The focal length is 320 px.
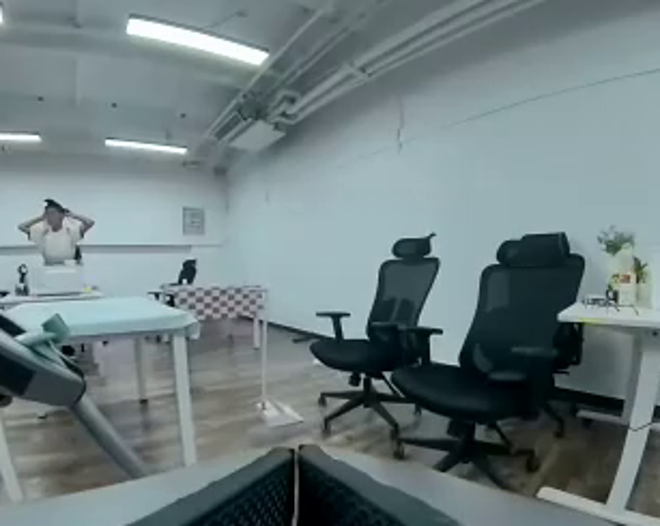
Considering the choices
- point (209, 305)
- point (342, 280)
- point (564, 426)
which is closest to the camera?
point (564, 426)

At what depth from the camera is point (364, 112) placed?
352.3 centimetres

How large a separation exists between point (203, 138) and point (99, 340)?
14.695 feet

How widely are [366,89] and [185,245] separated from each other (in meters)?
4.130

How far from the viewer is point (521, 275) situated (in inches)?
58.88

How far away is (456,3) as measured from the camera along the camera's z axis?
1972 mm

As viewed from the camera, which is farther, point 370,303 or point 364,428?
point 370,303

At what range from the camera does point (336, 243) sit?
386.2cm

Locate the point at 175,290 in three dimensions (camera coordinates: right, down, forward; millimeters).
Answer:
(-1679, 292, 3262)

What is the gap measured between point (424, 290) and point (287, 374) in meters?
1.470

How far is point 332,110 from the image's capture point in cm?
395.3

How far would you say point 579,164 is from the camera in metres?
1.937

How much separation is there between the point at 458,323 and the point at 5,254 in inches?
246.17

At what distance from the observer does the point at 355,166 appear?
11.910 feet

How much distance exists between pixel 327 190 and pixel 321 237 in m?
0.596

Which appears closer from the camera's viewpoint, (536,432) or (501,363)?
(501,363)

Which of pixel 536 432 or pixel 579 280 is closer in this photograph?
pixel 579 280

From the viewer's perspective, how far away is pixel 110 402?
74.67 inches

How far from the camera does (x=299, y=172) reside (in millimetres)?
4444

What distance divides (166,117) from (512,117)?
15.333 feet

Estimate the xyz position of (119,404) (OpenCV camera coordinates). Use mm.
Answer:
(-1486, 1001, 1885)

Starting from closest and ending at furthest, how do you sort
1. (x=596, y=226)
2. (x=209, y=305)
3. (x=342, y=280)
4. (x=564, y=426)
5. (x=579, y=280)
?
(x=579, y=280) → (x=564, y=426) → (x=596, y=226) → (x=209, y=305) → (x=342, y=280)

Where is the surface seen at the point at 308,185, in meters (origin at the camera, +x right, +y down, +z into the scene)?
(-0.281, -1.043, 4.298)
